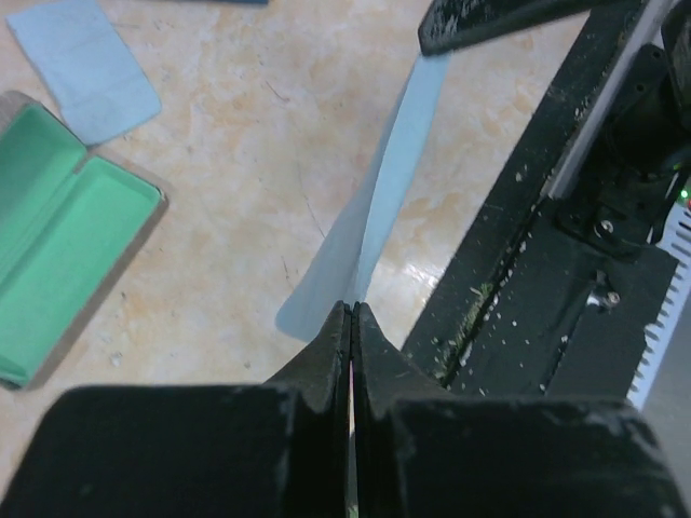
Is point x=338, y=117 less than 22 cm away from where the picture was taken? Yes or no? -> no
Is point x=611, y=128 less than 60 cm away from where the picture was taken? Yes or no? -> yes
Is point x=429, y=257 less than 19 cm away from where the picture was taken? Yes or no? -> no
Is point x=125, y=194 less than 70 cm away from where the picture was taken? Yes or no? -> yes
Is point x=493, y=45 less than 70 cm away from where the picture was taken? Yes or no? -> yes
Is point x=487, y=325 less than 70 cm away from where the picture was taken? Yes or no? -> yes
